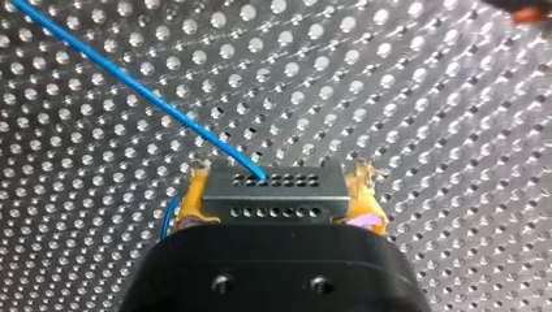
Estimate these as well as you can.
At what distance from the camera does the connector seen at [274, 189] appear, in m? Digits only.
0.118
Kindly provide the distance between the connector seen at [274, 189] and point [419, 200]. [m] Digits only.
0.212
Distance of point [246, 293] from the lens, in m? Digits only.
0.070
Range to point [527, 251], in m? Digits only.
0.305
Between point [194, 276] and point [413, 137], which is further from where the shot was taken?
point [413, 137]
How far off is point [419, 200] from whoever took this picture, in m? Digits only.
0.298
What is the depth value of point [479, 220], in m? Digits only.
0.298
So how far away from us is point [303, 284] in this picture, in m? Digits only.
0.071
